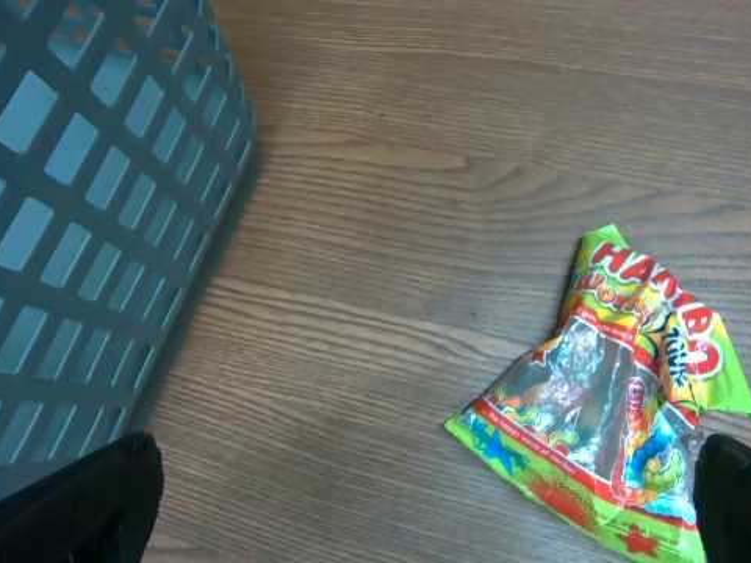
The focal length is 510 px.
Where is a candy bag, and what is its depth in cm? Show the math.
Pixel: (581, 423)
Opposite edges: (559, 513), (710, 309)
Apparent size = √((710 - 559)² + (513 - 309)²) = 254 px
Actual size ≈ 13.4 cm
Distance = focal length · actual size / apparent size = 510 · 13.4 / 254 = 26.9 cm
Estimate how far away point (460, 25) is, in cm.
40.0
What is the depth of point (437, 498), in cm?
29.5
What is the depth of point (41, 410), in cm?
21.5
